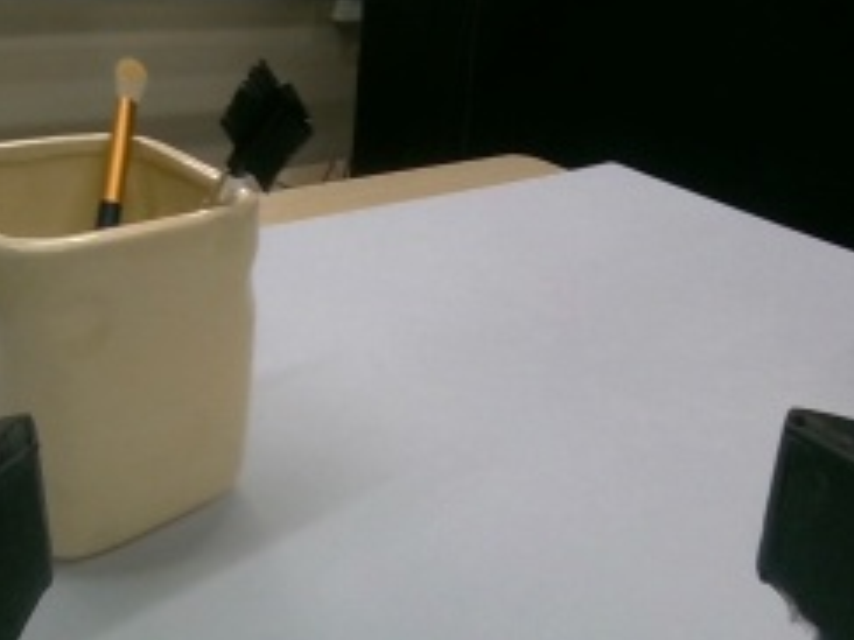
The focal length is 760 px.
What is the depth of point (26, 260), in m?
0.178
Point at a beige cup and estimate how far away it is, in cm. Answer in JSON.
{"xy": [89, 323], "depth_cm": 19.3}
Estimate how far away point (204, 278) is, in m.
0.212
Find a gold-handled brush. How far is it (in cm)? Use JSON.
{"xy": [131, 75], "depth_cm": 25.2}
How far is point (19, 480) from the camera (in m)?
0.083
